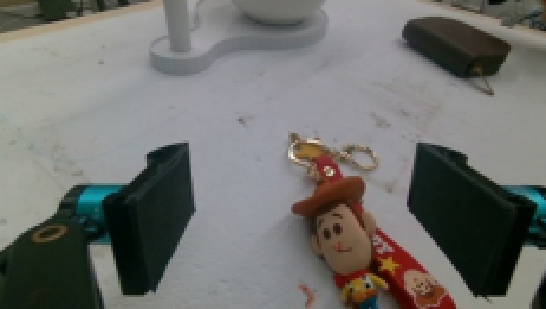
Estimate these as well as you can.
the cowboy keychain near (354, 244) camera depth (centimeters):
13.7
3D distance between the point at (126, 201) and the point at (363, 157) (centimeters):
17.9
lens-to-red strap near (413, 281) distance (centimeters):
13.6
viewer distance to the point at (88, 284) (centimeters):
5.0
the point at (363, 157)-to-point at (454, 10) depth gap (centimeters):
33.0
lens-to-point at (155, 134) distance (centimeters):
21.2
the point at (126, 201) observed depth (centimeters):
6.7
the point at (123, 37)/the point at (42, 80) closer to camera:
point at (42, 80)
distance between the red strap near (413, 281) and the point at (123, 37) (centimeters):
34.1
